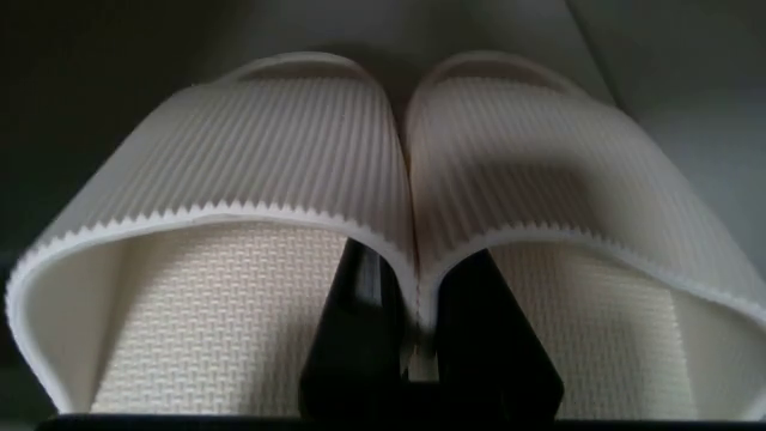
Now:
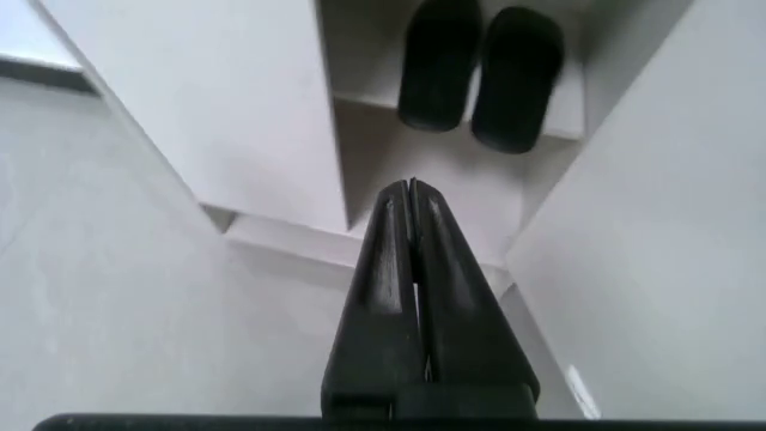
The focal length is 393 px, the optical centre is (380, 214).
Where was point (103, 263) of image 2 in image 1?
out of view
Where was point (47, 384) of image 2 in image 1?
out of view
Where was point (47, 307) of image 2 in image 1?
out of view
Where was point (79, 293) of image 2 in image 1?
out of view
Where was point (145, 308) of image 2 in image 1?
out of view
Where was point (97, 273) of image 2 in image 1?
out of view
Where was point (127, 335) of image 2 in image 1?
out of view
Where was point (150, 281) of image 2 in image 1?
out of view
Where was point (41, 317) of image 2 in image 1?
out of view
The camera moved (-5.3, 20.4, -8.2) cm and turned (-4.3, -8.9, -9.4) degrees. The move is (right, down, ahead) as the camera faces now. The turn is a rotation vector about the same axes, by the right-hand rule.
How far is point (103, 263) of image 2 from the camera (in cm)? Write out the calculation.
In image 1: out of view, so can't triangulate
Estimated depth ≈ 72.7 cm
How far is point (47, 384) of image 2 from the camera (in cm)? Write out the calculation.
In image 1: out of view, so can't triangulate
Estimated depth ≈ 62.1 cm
